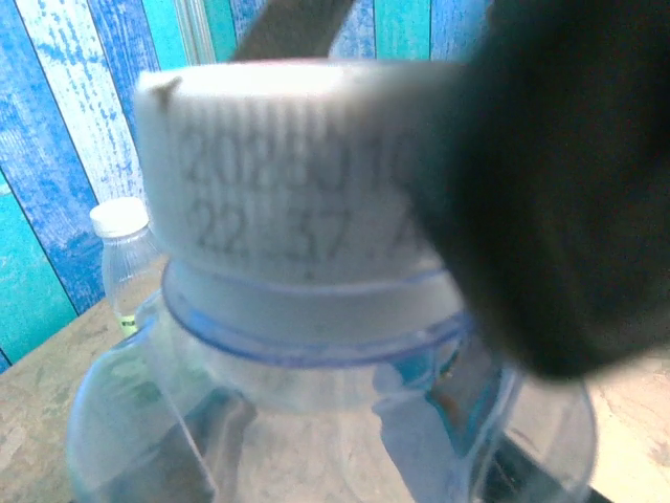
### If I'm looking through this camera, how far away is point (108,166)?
584 millimetres.

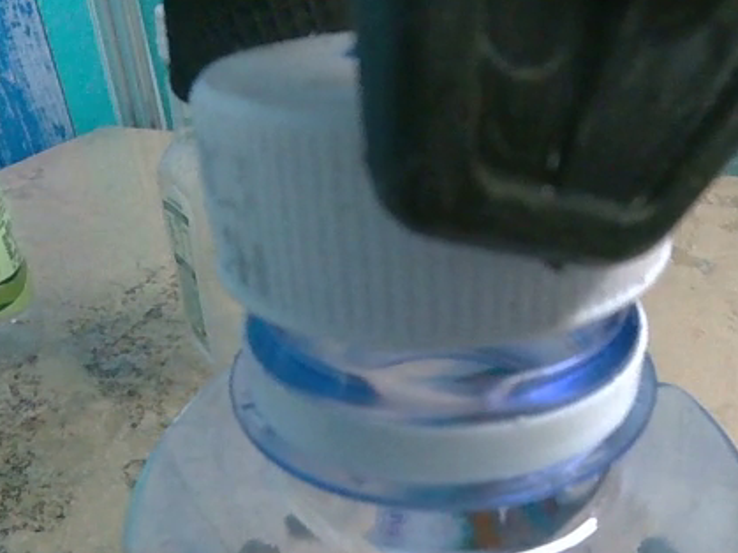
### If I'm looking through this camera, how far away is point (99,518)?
263 millimetres.

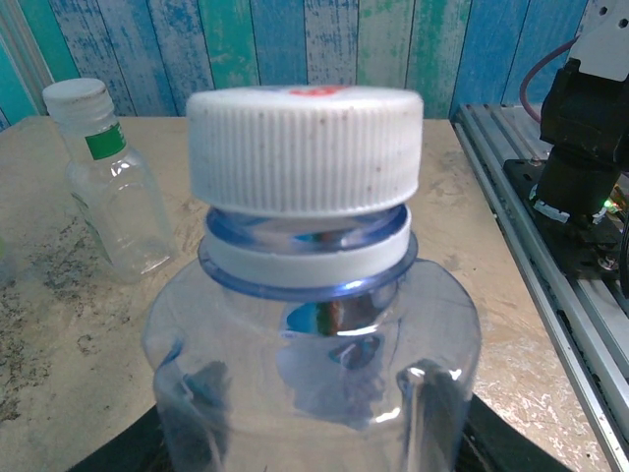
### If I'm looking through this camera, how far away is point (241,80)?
649 millimetres.

